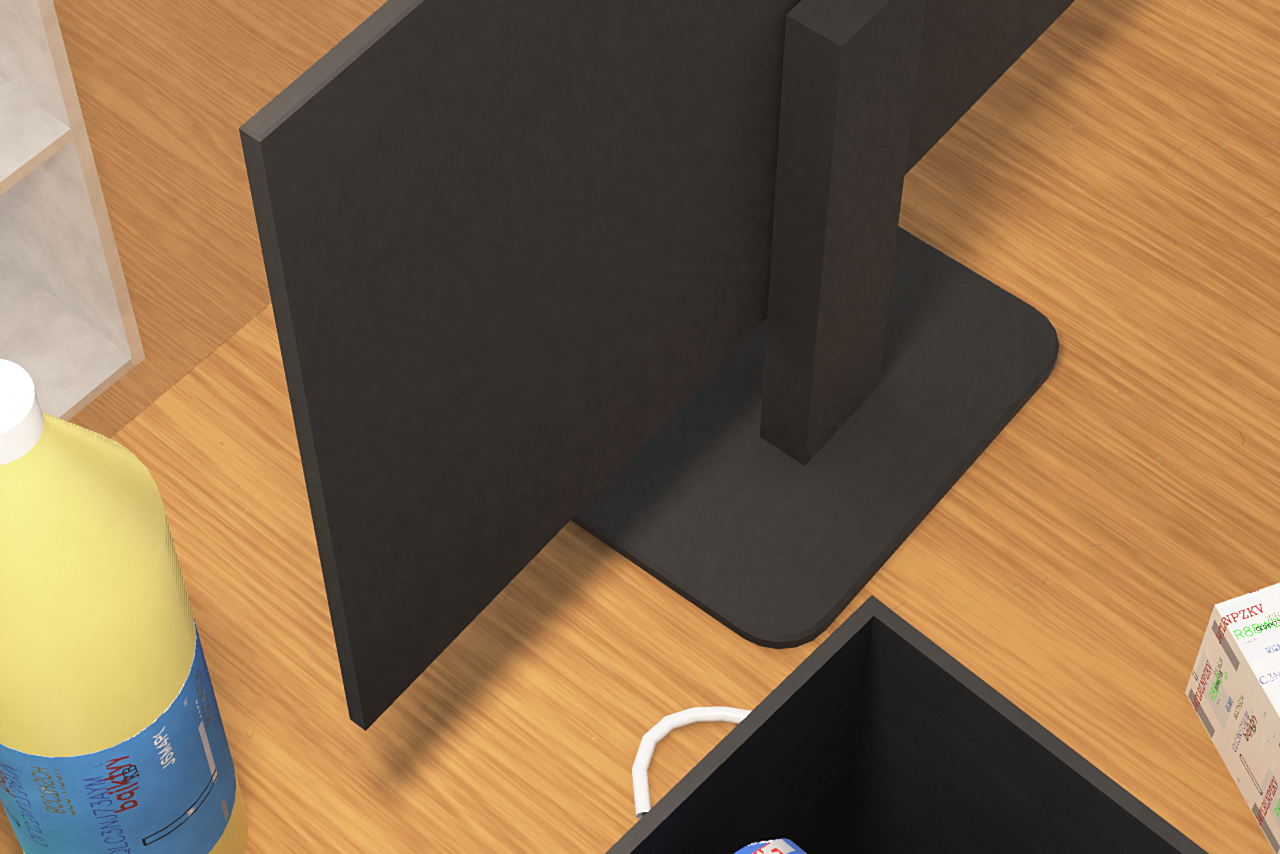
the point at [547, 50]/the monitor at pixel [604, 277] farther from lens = monitor at pixel [604, 277]
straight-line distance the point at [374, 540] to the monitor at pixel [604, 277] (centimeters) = 12.8
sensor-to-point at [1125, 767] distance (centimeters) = 111.3
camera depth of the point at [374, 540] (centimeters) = 93.2
